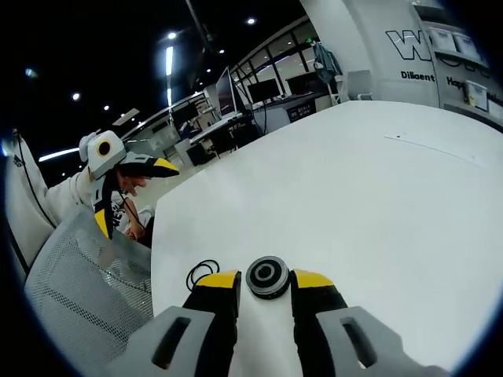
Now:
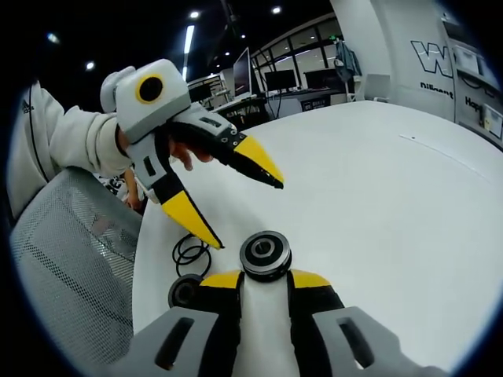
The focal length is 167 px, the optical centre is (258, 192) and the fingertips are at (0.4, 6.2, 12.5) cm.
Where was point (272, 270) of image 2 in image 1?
[274, 290]
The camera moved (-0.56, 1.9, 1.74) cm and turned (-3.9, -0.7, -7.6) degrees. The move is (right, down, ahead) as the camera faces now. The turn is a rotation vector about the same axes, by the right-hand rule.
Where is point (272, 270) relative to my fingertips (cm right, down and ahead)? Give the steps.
Match in image 1: (274, 290)
Lens distortion: too large to triangulate
Estimated depth: about 11.3 cm
Right of the camera: about 1.0 cm
Down from the camera: about 5.8 cm
From the fingertips = (right, down, depth) - fingertips = (1.0, 5.8, 11.3) - (0.4, 6.2, 12.5) = (0.6, -0.4, -1.2) cm
Is that point where the fingertips would close? yes
